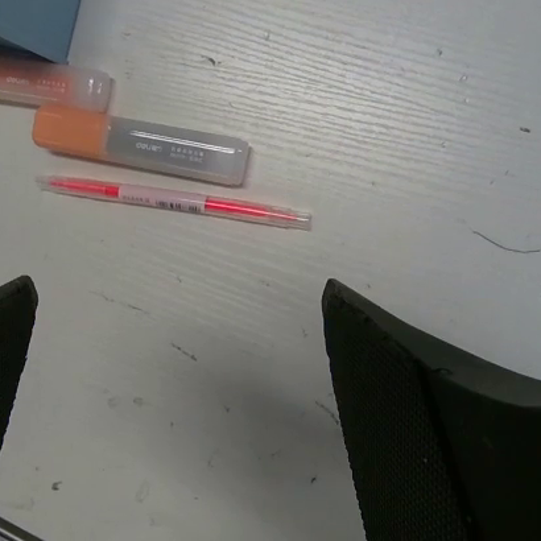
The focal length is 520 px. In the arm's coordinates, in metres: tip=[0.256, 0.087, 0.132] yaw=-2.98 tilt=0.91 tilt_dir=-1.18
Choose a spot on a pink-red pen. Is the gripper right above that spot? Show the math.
Pink-red pen: pixel (112, 191)
Spot straight below the gripper: (253, 263)
Error right in the picture ≈ -0.076 m
Error up in the picture ≈ 0.037 m
Picture right, in the arm's axes = (cos(yaw), sin(yaw)) = (cos(-2.98), sin(-2.98)) = (-0.987, -0.161)
Picture up, in the arm's axes = (-sin(yaw), cos(yaw)) = (0.161, -0.987)
Move = error right × picture right + error up × picture up = -0.076 × (-0.987, -0.161) + 0.037 × (0.161, -0.987) = (0.081, -0.024) m
New position = tip + move = (0.256, 0.087) + (0.081, -0.024) = (0.337, 0.063) m
Distance to move = √(0.081² + (-0.024)²) = 0.084 m
Lined up (within 0.02 m)? 0.084 ≥ 0.02, so no
